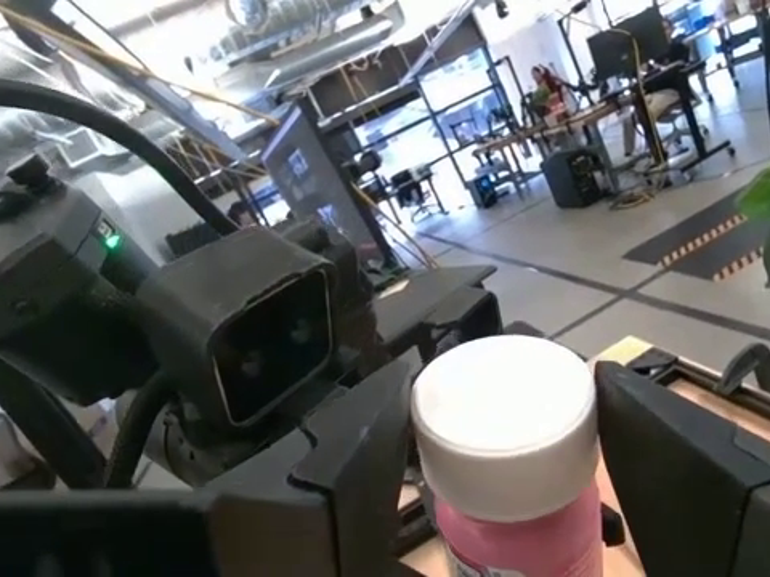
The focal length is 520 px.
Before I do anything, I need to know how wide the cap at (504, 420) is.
3.3 cm
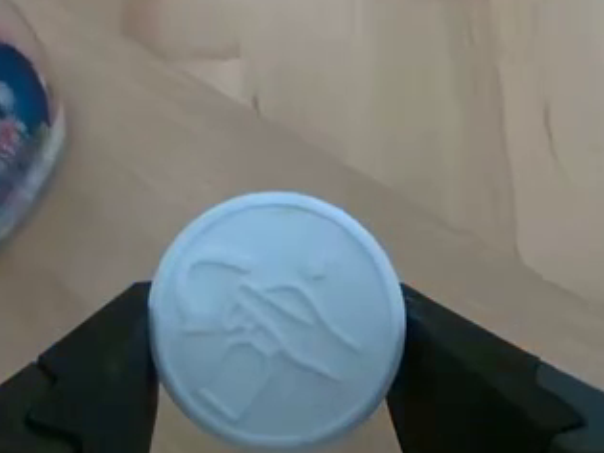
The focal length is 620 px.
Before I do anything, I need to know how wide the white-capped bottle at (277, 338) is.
3.7 cm
